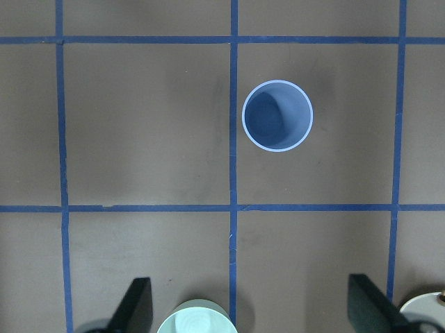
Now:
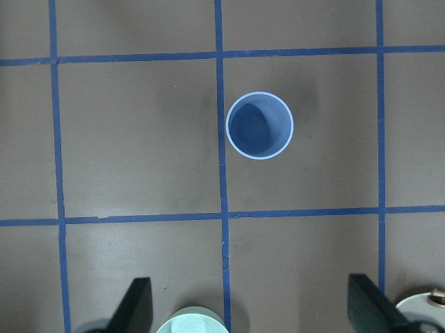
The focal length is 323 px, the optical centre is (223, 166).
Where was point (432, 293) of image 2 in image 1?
[442, 293]
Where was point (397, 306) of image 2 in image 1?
[405, 305]
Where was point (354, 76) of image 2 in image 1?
[373, 67]
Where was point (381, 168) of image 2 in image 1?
[396, 164]
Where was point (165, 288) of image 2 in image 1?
[170, 280]
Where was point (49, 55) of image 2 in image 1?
[54, 34]
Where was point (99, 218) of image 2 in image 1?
[103, 206]
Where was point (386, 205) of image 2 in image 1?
[400, 202]
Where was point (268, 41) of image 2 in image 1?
[286, 27]
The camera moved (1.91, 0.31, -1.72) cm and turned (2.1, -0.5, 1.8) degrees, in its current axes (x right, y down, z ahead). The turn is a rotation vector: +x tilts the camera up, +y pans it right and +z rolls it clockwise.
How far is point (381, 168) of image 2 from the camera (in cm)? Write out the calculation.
In image 1: (396, 164)
Lens distortion: small
Corrected for the turn = (396, 164) rotated by (-2.1, 0.5, -1.8) degrees = (400, 170)
Shift in x = 400 - 381 = 19 px
Pixels from centre = 400 - 223 = 177 px
Depth = (focal length * move right - pixels from centre * move ahead) / shift = (323 * 1.91 - 177 * (-1.72)) / 19 = (616.93 - (-304.44)) / 19 = 921.37 / 19 = 48.5 cm
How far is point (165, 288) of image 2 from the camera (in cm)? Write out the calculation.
In image 1: (170, 280)
Lens distortion: small
Corrected for the turn = (170, 280) rotated by (-2.1, 0.5, -1.8) degrees = (176, 295)
Shift in x = 176 - 165 = 11 px
Pixels from centre = 176 - 223 = -47 px
Depth = (focal length * move right - pixels from centre * move ahead) / shift = (323 * 1.91 - (-47) * (-1.72)) / 11 = (616.93 - 80.84) / 11 = 536.09 / 11 = 48.7 cm
